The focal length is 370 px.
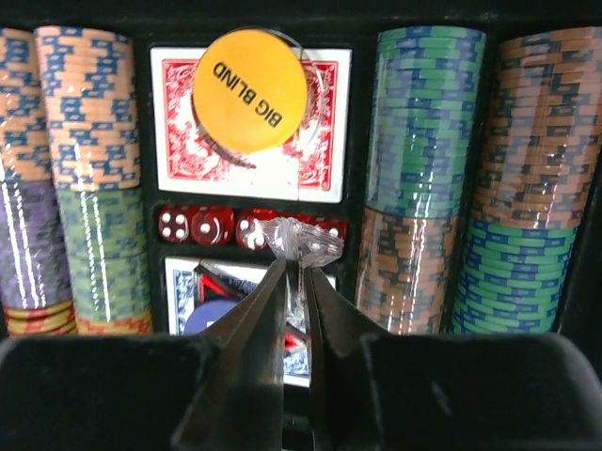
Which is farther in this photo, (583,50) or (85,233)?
(85,233)

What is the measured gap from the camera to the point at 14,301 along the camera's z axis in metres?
0.192

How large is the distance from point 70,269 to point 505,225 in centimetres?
20.1

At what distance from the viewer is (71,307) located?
0.205m

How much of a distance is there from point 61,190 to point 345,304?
147 mm

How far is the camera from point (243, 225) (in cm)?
18.0

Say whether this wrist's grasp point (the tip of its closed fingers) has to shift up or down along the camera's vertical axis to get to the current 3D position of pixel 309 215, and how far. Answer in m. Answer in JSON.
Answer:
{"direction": "up", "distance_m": 0.023}

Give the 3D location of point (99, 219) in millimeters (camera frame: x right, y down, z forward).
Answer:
(-94, -4, 172)

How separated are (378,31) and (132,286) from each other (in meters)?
0.165

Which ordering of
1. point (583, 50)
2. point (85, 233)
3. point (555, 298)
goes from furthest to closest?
1. point (85, 233)
2. point (555, 298)
3. point (583, 50)

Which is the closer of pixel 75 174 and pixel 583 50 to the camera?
pixel 583 50

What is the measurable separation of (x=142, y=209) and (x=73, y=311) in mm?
78

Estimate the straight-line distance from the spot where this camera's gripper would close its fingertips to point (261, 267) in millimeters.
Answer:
39

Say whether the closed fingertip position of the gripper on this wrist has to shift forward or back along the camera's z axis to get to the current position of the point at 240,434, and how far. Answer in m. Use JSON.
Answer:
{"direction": "back", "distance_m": 0.096}

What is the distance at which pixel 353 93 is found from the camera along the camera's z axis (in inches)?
6.11

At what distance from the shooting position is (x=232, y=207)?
0.184 meters

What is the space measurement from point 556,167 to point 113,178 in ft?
0.595

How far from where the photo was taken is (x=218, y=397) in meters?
0.039

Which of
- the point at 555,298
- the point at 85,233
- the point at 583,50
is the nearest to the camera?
the point at 583,50

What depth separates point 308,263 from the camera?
0.444 feet

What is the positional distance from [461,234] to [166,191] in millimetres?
140

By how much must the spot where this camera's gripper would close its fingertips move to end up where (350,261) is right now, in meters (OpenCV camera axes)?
(0.026, -0.001, 0.027)

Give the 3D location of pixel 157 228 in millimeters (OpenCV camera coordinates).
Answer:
(-73, 1, 190)

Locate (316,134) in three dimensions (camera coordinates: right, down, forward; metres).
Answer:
(0.007, -0.040, 0.160)

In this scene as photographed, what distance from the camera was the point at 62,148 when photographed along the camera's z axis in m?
0.161

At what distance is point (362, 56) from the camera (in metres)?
0.150
